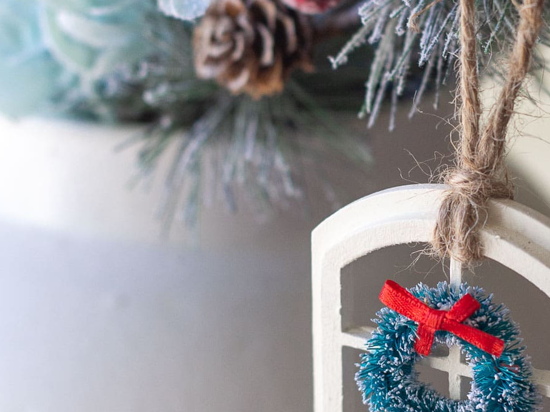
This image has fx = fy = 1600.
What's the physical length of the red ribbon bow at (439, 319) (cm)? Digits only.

2.7

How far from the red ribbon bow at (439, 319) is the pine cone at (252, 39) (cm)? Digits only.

8.7

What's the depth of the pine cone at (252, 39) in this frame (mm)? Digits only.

373

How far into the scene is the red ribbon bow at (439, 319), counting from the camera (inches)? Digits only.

12.9

